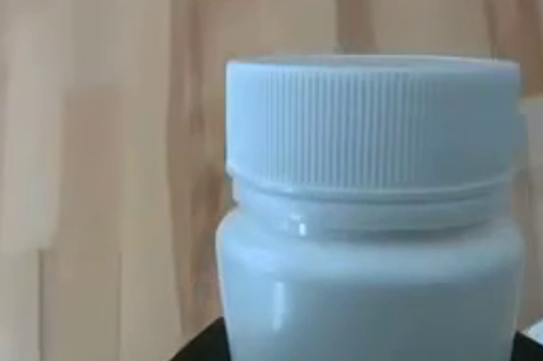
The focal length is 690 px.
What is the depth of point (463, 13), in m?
0.341
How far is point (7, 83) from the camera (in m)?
0.441
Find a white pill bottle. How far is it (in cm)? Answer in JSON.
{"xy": [370, 330], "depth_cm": 7.3}
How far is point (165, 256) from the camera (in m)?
0.375
